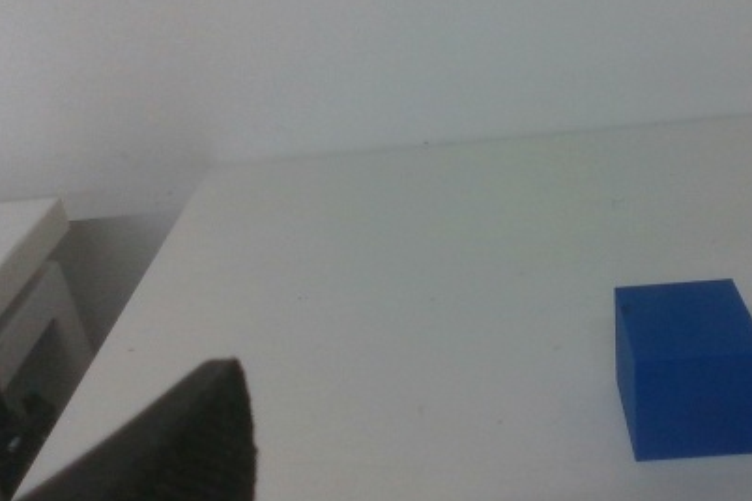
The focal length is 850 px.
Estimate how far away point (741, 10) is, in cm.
61.2
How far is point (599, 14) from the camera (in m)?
0.61
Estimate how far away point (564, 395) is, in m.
0.39
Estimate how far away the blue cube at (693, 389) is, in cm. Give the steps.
Real size ≈ 7.1 cm
Edges: (686, 284), (698, 457)
Size in the image = √((698 − 686)² + (457 − 284)²) = 173 px
Distance = focal length × real size / size in the image = 850 × 7.1 / 173 = 34.9 cm
